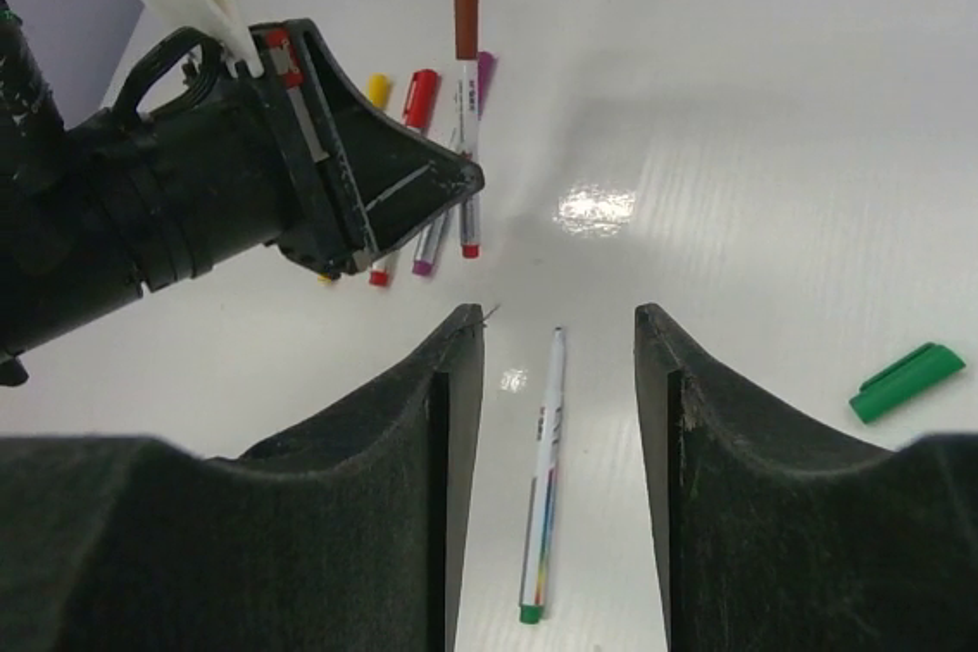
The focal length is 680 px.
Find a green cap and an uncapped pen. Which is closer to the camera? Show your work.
Green cap: at (906, 380), depth ≈ 24.9 cm
Uncapped pen: at (547, 480), depth ≈ 30.6 cm
Depths: 24.9 < 30.6
Answer: green cap
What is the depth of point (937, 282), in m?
0.26
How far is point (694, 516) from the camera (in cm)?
8.0
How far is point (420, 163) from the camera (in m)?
0.30
